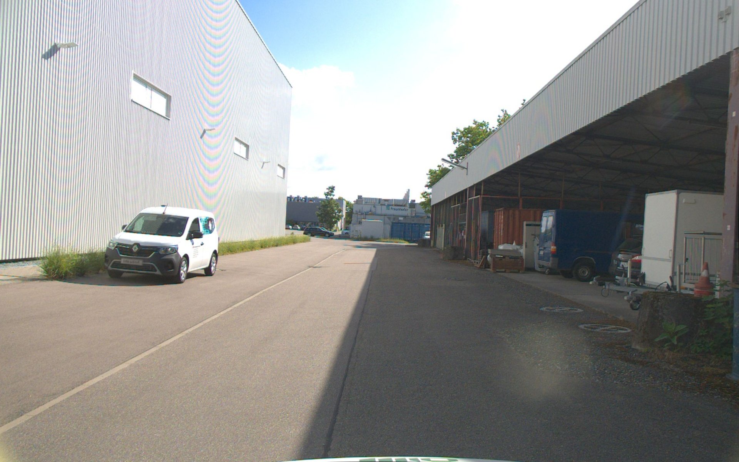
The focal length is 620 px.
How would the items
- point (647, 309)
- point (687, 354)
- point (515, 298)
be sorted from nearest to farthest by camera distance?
point (687, 354) < point (647, 309) < point (515, 298)

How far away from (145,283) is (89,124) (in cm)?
790

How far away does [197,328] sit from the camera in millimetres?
9487

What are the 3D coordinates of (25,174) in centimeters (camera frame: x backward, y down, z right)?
(-1668, -136, -941)

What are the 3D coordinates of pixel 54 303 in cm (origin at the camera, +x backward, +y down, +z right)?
(-1077, 126, -556)

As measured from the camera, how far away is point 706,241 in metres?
10.9

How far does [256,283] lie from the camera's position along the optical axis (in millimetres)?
17018

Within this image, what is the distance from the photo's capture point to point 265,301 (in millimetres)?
13077

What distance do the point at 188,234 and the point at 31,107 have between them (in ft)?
18.8

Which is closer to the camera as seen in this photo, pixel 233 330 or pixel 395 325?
pixel 233 330

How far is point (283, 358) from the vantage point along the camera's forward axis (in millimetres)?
7492

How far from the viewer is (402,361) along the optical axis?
7.27 m

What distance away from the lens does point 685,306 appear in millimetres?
7868

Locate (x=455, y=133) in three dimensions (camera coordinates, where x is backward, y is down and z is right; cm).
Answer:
(-7220, -1040, 931)

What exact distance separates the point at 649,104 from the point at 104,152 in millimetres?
17649

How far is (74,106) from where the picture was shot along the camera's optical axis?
19088 mm

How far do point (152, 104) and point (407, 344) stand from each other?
2096 centimetres

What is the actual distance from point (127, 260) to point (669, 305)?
11.6 m

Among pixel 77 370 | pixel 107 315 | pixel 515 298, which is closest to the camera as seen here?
pixel 77 370

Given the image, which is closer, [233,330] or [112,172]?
[233,330]

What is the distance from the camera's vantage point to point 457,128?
238 feet

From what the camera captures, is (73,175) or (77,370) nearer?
(77,370)

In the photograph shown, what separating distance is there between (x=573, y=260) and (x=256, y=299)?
11771 millimetres
